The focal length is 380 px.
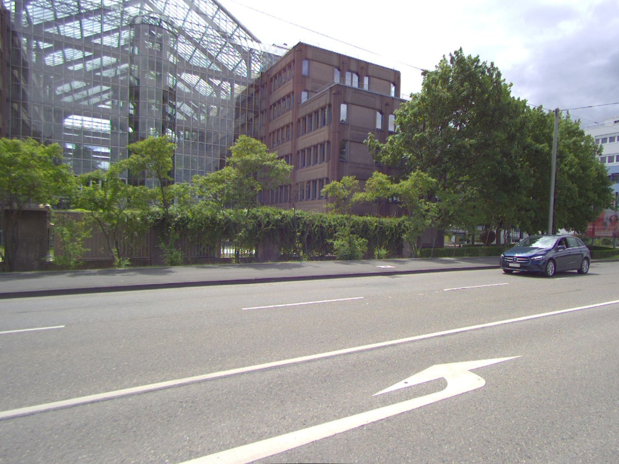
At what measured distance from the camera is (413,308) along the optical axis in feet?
24.3

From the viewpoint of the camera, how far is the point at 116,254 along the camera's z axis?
51.9ft

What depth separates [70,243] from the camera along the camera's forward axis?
39.8ft

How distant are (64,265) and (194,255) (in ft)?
16.6

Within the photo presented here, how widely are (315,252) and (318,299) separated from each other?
39.1 feet

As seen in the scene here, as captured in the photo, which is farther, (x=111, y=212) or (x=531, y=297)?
(x=111, y=212)

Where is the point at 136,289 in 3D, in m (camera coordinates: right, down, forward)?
(-4.22, 1.36, 9.34)

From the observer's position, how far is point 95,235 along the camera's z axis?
15.2 metres

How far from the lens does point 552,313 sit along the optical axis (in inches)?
283

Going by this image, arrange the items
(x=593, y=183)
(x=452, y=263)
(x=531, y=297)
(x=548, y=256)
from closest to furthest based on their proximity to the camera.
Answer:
1. (x=531, y=297)
2. (x=548, y=256)
3. (x=452, y=263)
4. (x=593, y=183)

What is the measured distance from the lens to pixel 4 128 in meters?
33.6

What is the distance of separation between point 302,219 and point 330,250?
2021 mm

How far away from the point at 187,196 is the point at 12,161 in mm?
5276

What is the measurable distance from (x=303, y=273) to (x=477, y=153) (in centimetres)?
1556

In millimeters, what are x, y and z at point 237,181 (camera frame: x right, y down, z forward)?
(-2914, -1965, 15446)

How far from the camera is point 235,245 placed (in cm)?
1547

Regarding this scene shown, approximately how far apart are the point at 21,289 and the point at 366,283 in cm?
841

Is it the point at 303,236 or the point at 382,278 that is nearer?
the point at 382,278

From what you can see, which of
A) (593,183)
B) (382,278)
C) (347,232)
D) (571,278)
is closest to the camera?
(382,278)

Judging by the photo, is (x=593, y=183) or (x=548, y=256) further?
(x=593, y=183)

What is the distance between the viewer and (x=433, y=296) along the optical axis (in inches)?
354

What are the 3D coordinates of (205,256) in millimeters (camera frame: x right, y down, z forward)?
(-4584, 1035, 16782)

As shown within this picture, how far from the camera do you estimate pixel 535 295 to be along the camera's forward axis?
9131 mm
